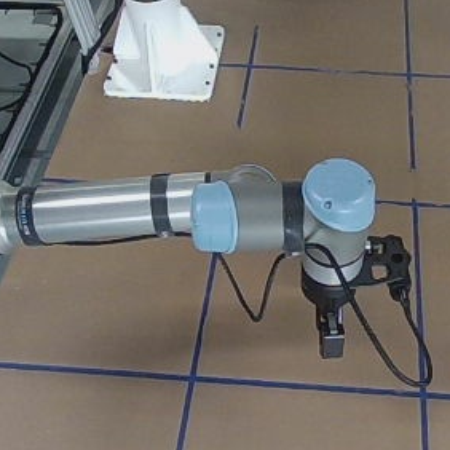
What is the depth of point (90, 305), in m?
1.10
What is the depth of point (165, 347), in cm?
105.8
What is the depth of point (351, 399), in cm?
100.2
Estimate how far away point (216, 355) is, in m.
1.05
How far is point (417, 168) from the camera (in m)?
1.30
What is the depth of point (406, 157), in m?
1.31
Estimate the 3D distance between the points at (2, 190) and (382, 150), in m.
0.81
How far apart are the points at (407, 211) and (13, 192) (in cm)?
76.3
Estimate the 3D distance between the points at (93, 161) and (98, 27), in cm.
35.2
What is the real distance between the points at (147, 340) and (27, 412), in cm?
22.2
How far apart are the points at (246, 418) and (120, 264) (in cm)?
39.7
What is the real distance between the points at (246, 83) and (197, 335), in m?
0.66
